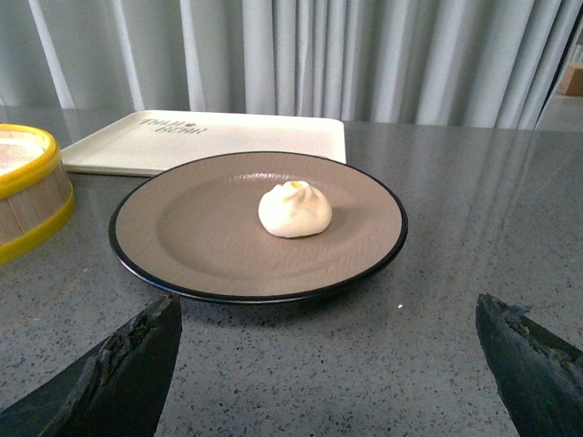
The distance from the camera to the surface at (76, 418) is 6.1 cm.
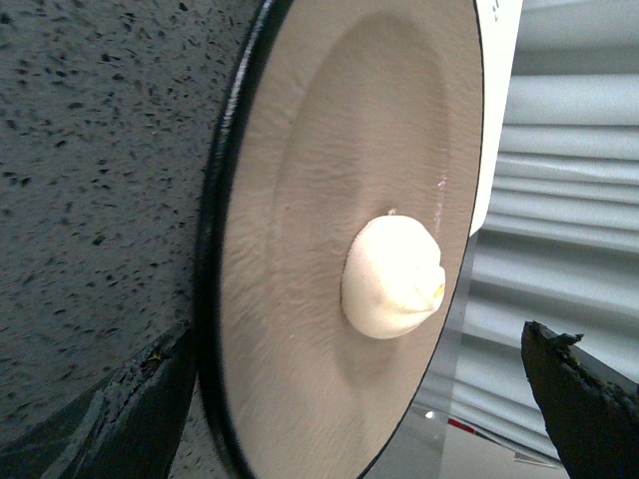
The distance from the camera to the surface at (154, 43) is 10.6 cm.
